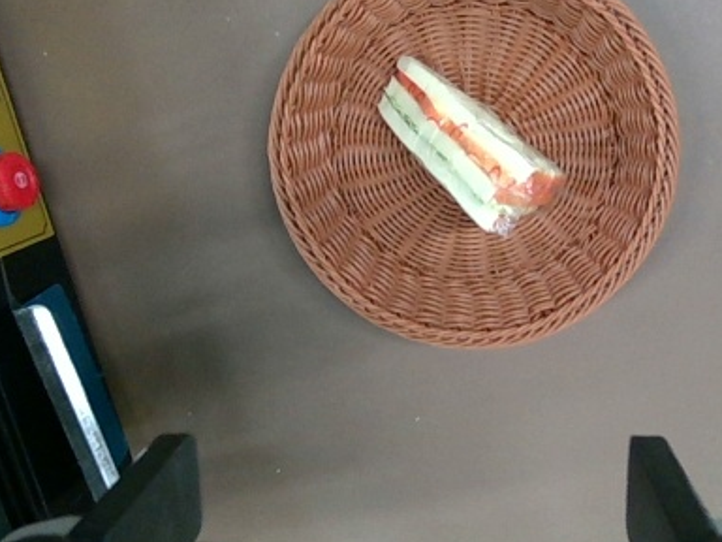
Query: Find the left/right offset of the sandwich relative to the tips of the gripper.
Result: 0.4 inches right
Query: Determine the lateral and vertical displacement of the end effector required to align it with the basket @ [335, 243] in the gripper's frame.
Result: 3.6 inches left; 1.4 inches down
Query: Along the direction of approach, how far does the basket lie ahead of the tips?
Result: 15.5 inches
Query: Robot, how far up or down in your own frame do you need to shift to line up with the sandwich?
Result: 1.8 inches up
